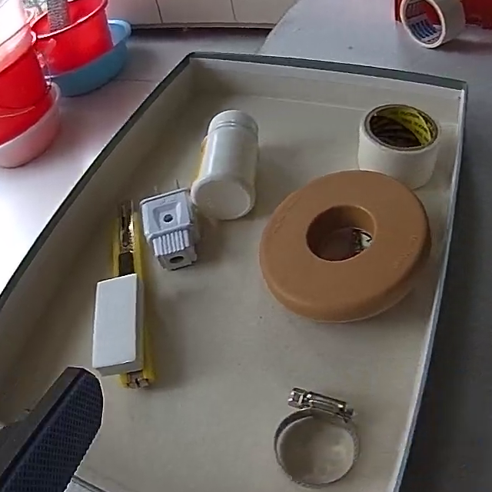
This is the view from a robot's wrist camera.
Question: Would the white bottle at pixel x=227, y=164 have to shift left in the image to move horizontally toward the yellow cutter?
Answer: yes

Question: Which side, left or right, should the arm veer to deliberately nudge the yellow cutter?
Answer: left

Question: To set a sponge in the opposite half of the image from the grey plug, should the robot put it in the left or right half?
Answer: right

